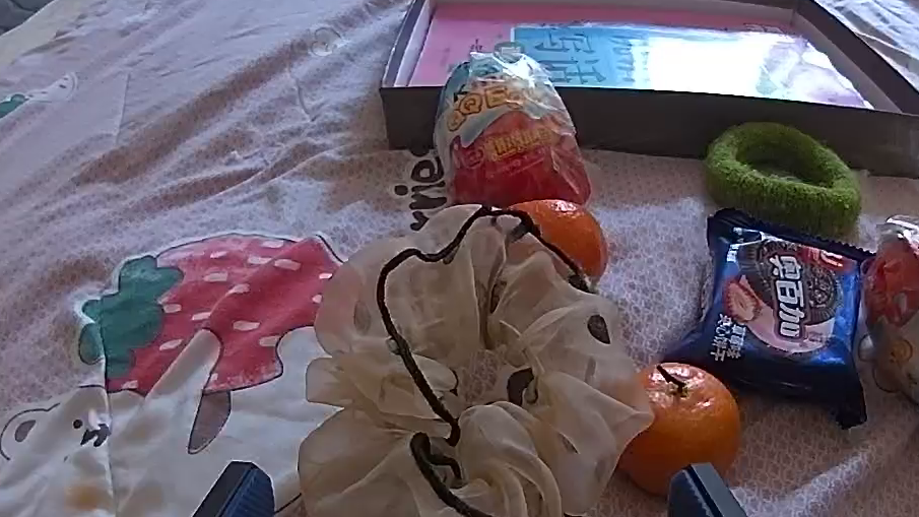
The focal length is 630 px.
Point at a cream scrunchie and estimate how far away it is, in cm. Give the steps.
Pixel: (472, 392)
Endpoints: (314, 326), (615, 460)
Size in pixels = sqrt((615 - 314)^2 + (460 - 326)^2) = 329 px
True size ≈ 8.2 cm
Depth = focal length * true size / size in pixels = 630 * 8.2 / 329 = 15.7 cm
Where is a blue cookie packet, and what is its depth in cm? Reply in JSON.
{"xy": [782, 321], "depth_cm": 18.3}
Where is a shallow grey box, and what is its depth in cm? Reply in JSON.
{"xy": [691, 133], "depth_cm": 28.1}
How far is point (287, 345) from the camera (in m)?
0.205
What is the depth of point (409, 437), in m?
0.139
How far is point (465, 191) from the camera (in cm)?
24.6
